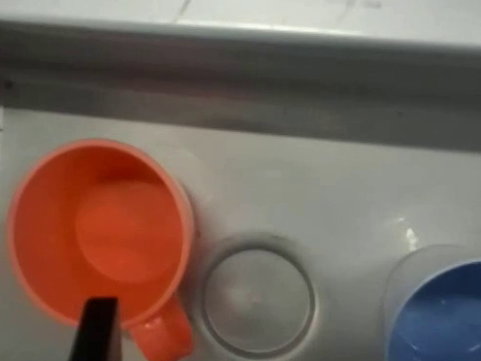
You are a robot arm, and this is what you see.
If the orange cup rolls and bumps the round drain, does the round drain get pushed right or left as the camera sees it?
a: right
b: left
a
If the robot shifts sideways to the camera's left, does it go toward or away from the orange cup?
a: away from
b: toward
b
